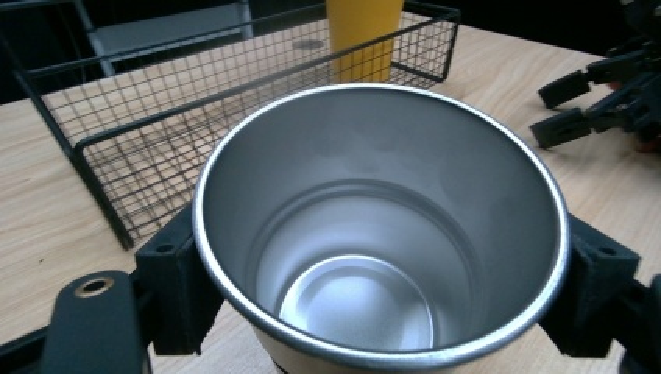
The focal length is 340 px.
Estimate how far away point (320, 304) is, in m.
0.113
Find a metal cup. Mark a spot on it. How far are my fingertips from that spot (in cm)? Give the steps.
Where the fingertips would meet: at (359, 209), depth ≈ 11.4 cm
Metal cup: at (379, 214), depth ≈ 11.4 cm
Ahead = object depth - fingertip depth = 11.4 - 11.4 = 0.0 cm
Right of the fingertips ≈ 0.7 cm
Down from the fingertips ≈ 0.2 cm
Distance = sqrt(ahead^2 + right^2 + down^2) = sqrt(0.0^2 + 0.7^2 + 0.2^2) = 0.7 cm
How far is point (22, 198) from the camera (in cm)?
25.8
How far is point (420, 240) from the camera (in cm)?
11.0
